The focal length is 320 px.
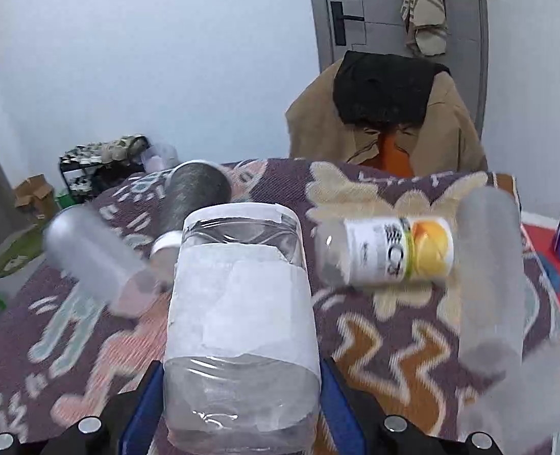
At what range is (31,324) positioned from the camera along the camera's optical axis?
0.876 feet

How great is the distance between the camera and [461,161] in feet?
2.199

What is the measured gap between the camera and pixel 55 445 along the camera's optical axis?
47 mm

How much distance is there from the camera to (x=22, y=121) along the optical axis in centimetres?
170.3

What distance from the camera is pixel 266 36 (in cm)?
137.0

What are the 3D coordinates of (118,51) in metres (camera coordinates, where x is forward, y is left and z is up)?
(1.439, 0.868, 1.071)

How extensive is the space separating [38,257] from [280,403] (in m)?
2.300

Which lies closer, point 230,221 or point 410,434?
point 410,434

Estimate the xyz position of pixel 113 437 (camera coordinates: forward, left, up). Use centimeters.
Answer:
(5.7, 4.1, -5.1)

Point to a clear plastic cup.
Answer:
(240, 331)

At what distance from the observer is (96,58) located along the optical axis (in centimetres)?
145.8

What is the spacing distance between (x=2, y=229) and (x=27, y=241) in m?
0.334

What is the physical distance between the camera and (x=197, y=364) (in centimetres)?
9.3

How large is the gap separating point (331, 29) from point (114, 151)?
52.65 inches

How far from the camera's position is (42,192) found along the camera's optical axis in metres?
1.992

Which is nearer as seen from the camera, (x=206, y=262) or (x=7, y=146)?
(x=206, y=262)

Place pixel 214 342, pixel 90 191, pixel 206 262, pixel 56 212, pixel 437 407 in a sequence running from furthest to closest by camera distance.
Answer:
pixel 56 212 → pixel 90 191 → pixel 437 407 → pixel 206 262 → pixel 214 342

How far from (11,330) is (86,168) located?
180.2 cm
